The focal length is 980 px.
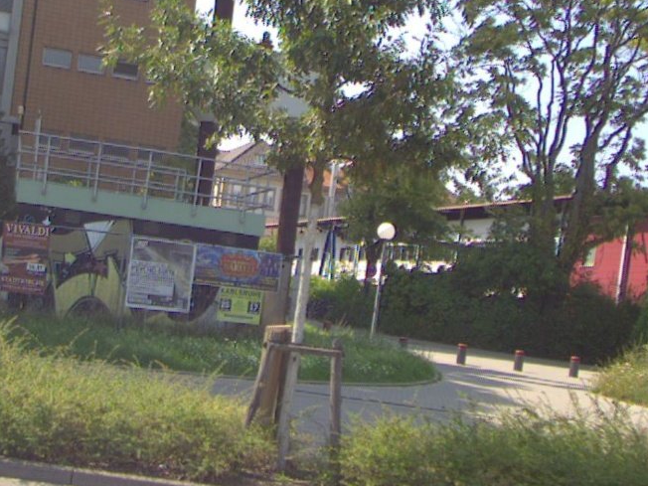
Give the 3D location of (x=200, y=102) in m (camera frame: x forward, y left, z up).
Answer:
(8.01, 1.02, 1.10)

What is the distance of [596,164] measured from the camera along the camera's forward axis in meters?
43.7

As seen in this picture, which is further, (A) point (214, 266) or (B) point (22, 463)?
(A) point (214, 266)

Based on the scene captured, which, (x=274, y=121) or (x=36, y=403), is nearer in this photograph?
(x=36, y=403)

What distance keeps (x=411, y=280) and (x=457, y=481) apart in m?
36.5

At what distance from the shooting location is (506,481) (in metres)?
8.19

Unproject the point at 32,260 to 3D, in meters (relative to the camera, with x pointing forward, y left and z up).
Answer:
(16.68, 5.12, -0.28)

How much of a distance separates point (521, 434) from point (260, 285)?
31.1 ft

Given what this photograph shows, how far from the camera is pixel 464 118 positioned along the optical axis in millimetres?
8767

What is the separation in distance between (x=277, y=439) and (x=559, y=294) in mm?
35185

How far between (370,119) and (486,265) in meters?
34.2

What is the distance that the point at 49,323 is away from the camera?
1657 centimetres

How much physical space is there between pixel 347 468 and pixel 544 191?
114ft

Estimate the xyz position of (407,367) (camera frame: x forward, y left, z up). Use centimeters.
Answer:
(1915, -152, -229)

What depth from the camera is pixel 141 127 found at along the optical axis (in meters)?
45.6

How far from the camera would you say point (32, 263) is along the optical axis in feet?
54.7

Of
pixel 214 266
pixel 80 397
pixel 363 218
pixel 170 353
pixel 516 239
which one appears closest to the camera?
pixel 80 397

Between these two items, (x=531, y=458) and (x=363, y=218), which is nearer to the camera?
(x=531, y=458)

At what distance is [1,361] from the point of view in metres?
8.43

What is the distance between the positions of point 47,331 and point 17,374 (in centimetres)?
771

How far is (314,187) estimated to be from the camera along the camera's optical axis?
8.47 meters

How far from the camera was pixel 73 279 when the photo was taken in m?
17.8

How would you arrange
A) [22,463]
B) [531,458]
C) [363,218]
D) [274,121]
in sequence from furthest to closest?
[363,218]
[274,121]
[531,458]
[22,463]
